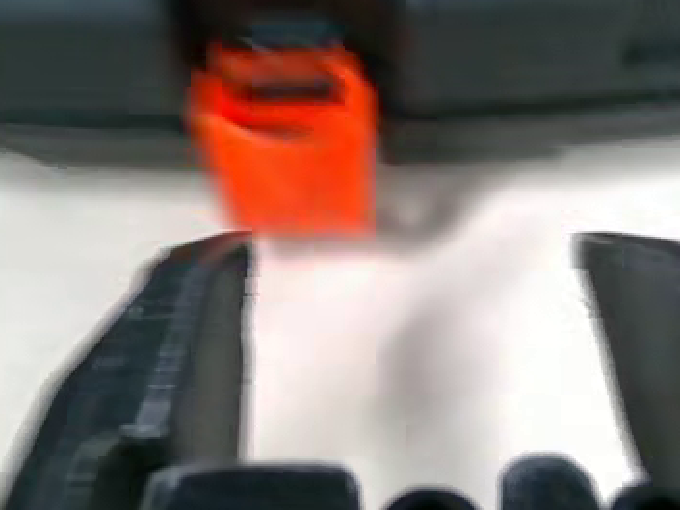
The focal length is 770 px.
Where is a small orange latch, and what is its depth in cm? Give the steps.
Pixel: (284, 116)
Edges: (197, 139), (376, 139)
Size in the image = 376 - 197 = 179 px
True size ≈ 2.8 cm
Depth = focal length × true size / size in the image = 770 × 2.8 / 179 = 12.0 cm
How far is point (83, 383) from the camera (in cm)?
6.6
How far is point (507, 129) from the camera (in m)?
0.14
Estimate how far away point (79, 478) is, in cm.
6.1
